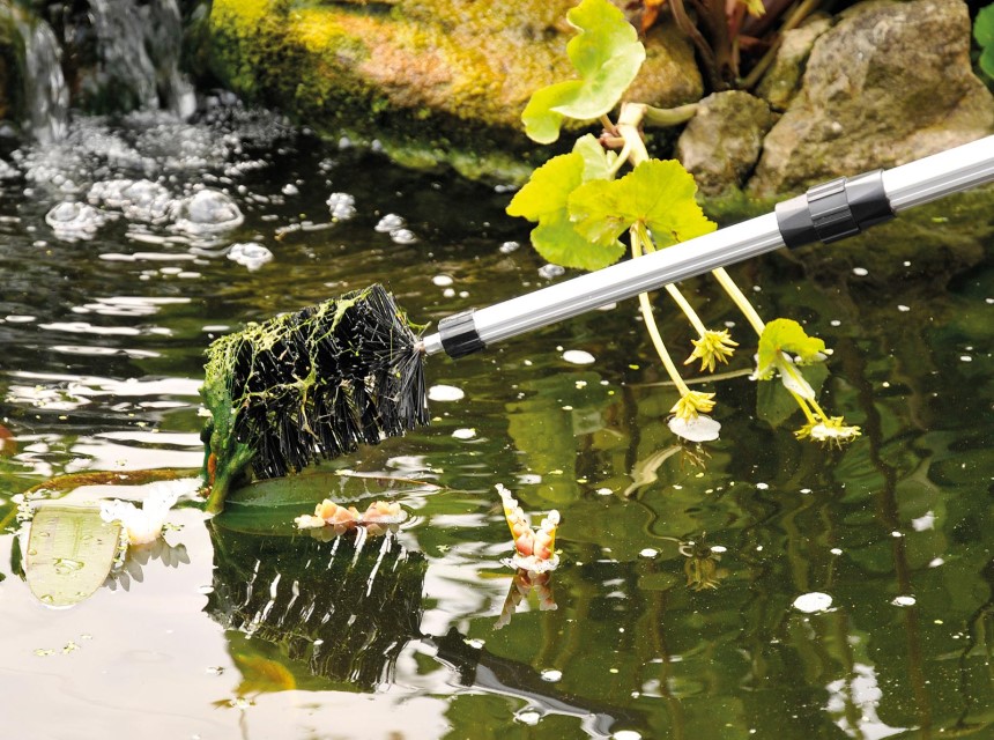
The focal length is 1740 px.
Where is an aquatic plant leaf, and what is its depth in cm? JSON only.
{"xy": [640, 205], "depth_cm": 133.7}
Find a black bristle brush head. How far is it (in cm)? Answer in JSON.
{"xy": [314, 384], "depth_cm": 122.3}
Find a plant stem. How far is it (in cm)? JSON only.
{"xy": [652, 323], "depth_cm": 138.3}
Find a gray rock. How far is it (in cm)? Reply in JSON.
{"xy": [732, 135], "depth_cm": 184.5}
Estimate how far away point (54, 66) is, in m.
2.092
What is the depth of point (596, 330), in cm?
154.7
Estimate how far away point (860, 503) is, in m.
1.265
